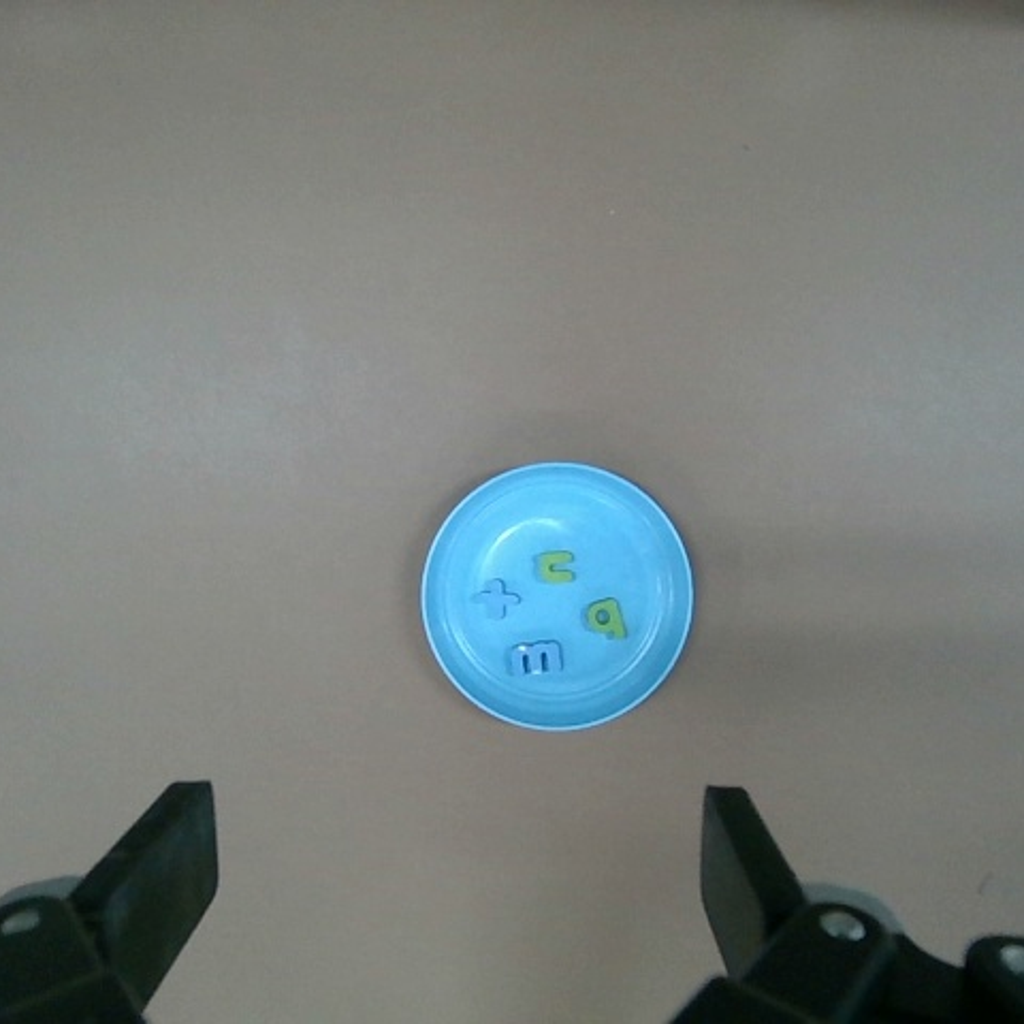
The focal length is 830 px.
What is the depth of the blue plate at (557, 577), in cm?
61.4
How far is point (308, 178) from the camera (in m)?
0.612
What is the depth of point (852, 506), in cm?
63.1
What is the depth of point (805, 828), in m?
0.648
